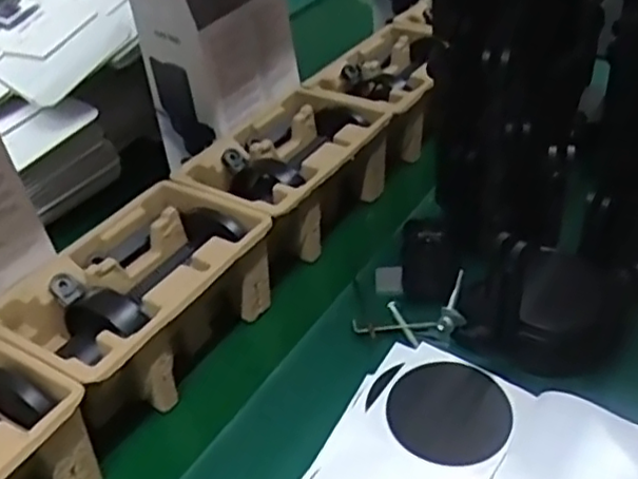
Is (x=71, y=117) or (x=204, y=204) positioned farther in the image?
(x=71, y=117)

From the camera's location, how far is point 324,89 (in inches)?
33.17

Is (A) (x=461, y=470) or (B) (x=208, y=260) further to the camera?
(B) (x=208, y=260)

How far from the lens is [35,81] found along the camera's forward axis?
2.777 ft

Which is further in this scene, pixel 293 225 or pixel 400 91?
pixel 400 91

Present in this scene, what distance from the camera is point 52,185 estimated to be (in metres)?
0.859

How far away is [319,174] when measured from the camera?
699 mm

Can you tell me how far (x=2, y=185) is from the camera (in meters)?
0.575

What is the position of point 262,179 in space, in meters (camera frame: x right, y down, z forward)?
(-0.058, -0.061, 0.714)

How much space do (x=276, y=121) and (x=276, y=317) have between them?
0.758 feet

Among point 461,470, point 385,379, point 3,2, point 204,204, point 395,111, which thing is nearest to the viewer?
point 461,470

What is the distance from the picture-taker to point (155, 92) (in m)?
0.815

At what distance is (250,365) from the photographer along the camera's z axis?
0.690 metres

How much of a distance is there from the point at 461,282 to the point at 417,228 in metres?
0.078

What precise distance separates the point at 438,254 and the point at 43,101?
0.495 meters

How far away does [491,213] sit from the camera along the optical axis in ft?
2.118

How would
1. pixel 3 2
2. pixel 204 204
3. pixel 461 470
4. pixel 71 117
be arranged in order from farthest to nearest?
pixel 3 2 > pixel 71 117 > pixel 204 204 > pixel 461 470

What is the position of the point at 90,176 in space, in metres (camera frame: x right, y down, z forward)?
(-0.280, -0.077, 0.866)

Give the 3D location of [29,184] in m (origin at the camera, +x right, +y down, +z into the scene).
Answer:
(-0.348, -0.067, 0.853)

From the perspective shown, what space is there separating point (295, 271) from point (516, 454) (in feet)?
1.054

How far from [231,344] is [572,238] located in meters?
0.338

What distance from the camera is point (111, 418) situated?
59.6 centimetres

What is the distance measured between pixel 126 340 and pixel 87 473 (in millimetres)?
106
